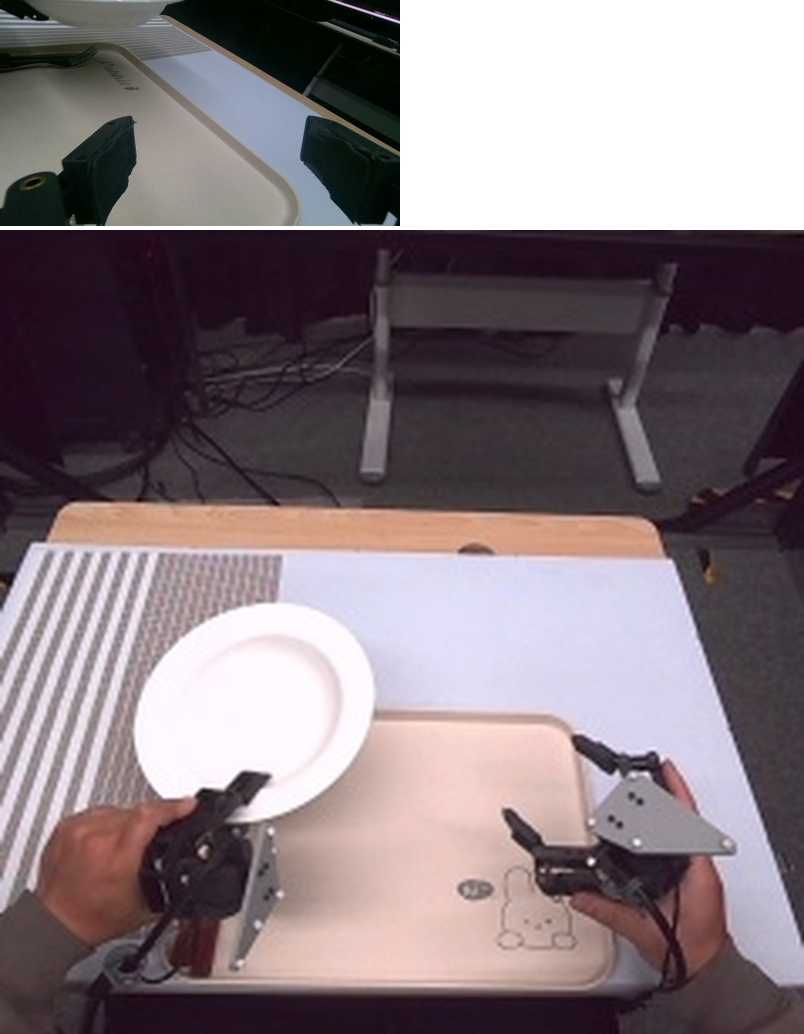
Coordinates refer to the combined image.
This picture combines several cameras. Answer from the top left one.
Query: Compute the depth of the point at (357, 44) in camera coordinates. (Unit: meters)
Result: 0.925 meters.
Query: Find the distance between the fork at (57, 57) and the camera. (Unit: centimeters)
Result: 29.3 centimeters.
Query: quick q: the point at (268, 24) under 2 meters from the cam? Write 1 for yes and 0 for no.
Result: 1
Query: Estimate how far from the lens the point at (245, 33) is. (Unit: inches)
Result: 60.3 inches.
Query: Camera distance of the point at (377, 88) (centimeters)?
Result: 138.3 centimeters.
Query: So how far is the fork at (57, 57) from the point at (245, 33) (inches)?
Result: 57.1 inches.
